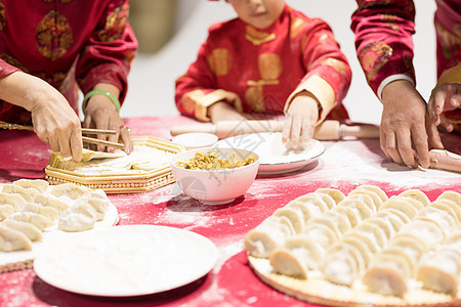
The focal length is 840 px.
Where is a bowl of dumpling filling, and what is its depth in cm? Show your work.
Location: (215, 173)
Endpoints: (173, 174), (257, 171)
Size in pixels = sqrt((257 - 173)^2 + (174 - 171)^2) = 84 px
True size ≈ 11.7 cm
Distance from the camera = focal length * true size / size in pixels = 840 * 11.7 / 84 = 117.0 cm
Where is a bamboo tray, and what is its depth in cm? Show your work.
Location: (117, 179)
Endpoints: (46, 178), (170, 167)
Size in pixels = sqrt((170 - 46)^2 + (178 - 167)^2) = 124 px
True size ≈ 18.7 cm
Distance from the camera = focal length * true size / size in pixels = 840 * 18.7 / 124 = 126.7 cm
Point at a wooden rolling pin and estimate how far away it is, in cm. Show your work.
Location: (277, 126)
Endpoints: (170, 128), (377, 130)
Size in pixels = sqrt((377 - 170)^2 + (130 - 128)^2) = 207 px
True size ≈ 38.0 cm
Distance from the camera = focal length * true size / size in pixels = 840 * 38.0 / 207 = 154.2 cm
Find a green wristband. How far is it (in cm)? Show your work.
Location: (100, 93)
Endpoints: (83, 98), (118, 99)
Size in pixels = sqrt((118 - 83)^2 + (99 - 98)^2) = 35 px
True size ≈ 6.5 cm
Distance from the camera = focal length * true size / size in pixels = 840 * 6.5 / 35 = 156.0 cm
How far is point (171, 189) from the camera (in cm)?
126.7
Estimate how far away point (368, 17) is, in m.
1.578
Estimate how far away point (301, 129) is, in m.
1.433
